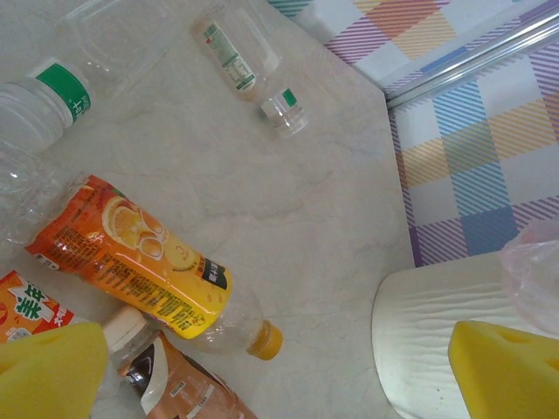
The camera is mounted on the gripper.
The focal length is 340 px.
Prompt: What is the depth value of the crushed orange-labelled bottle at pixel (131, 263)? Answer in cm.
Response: 21.1 centimetres

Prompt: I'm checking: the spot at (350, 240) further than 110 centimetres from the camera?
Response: No

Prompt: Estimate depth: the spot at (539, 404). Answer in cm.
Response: 6.4 centimetres

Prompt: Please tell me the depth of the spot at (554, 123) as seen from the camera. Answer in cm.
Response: 57.9 centimetres

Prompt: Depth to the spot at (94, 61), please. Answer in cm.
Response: 23.5 centimetres

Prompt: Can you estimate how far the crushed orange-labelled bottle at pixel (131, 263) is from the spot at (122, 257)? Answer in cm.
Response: 0.6 centimetres

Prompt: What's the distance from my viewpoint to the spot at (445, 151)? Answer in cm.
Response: 70.2 centimetres

